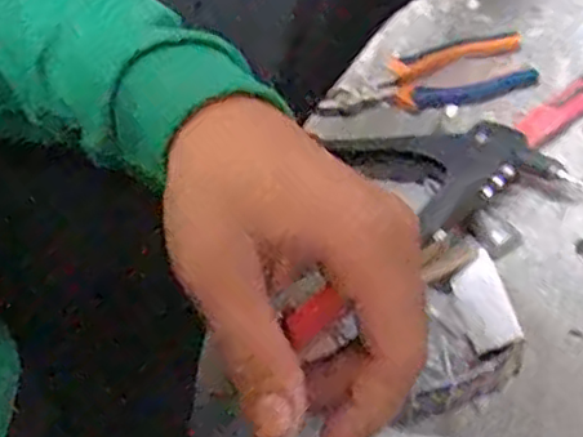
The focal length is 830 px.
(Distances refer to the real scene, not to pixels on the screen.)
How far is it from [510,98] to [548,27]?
12.6 centimetres

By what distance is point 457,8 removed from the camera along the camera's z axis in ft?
2.571

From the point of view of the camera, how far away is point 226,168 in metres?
0.280

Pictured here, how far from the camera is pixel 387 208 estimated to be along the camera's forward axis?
278 mm

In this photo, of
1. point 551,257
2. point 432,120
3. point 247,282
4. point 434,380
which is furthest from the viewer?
point 432,120

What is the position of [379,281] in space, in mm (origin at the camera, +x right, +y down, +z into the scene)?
(28, 20, 265)

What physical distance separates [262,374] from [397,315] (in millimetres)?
46

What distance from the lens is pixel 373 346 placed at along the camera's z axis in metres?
0.267

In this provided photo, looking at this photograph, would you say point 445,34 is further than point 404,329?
Yes

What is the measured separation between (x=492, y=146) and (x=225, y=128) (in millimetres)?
399

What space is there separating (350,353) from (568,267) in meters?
0.412

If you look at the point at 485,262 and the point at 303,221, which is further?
the point at 485,262

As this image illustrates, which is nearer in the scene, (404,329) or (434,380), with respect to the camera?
(404,329)

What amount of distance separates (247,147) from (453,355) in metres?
0.318

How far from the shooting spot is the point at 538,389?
0.599 meters

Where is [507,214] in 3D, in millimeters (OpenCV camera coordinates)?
(174, -3, 653)

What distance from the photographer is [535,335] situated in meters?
0.614

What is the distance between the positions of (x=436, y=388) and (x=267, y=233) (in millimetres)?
307

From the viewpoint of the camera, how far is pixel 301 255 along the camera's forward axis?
0.888 feet

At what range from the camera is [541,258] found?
0.636 metres

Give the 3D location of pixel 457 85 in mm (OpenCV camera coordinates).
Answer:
(151, -121, 739)

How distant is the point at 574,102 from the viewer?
691 mm

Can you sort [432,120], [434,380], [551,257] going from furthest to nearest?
[432,120] > [551,257] > [434,380]
